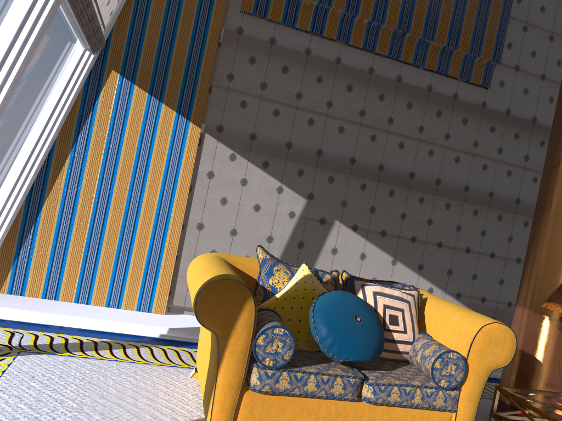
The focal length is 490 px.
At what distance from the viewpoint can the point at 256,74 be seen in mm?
4458

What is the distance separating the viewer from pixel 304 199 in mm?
4648

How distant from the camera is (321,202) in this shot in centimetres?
470

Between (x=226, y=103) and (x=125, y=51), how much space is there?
0.94 metres

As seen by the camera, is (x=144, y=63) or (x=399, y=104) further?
(x=399, y=104)

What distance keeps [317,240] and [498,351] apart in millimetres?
2239

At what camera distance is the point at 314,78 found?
15.1ft

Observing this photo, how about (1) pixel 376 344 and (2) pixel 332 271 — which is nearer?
(1) pixel 376 344

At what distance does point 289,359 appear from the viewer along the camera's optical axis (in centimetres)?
242

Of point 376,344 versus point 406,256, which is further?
point 406,256

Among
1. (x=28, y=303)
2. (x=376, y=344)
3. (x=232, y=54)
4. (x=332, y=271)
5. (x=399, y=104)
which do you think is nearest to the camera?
(x=376, y=344)

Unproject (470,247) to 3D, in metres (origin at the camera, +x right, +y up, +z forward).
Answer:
(1.90, -0.34, 5.17)

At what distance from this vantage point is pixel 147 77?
4174 mm

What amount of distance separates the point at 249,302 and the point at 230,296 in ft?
0.33

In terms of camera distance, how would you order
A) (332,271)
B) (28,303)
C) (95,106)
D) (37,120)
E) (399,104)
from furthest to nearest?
(37,120) → (399,104) → (95,106) → (28,303) → (332,271)

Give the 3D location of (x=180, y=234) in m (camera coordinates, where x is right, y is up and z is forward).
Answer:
(-1.01, -0.17, 4.44)

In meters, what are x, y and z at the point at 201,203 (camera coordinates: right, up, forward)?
(-0.81, 0.11, 4.39)

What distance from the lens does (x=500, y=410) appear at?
11.5 ft

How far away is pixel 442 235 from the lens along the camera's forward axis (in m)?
5.07

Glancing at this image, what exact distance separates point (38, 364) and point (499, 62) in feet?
15.9

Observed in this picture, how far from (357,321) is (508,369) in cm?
161

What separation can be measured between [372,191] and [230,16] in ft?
6.92

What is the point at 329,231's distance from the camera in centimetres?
473
